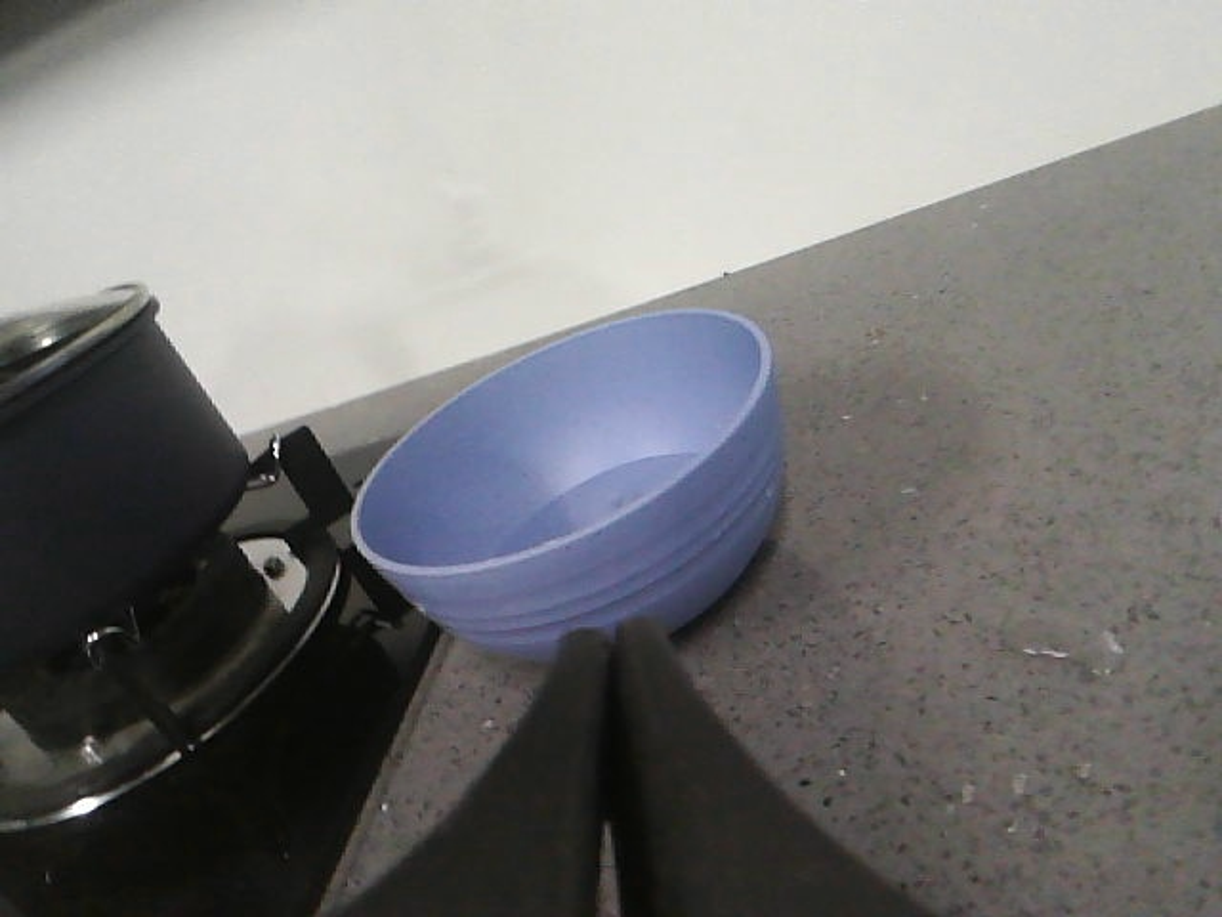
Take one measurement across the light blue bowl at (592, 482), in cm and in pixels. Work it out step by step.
Physical size ≈ 13.5 cm
Opposite edges: (354, 539), (780, 444)
Size in the image = √((780 − 354)² + (539 − 444)²) = 436 px
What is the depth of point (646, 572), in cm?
25.6
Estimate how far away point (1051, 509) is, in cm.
29.3
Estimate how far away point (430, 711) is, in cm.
33.1
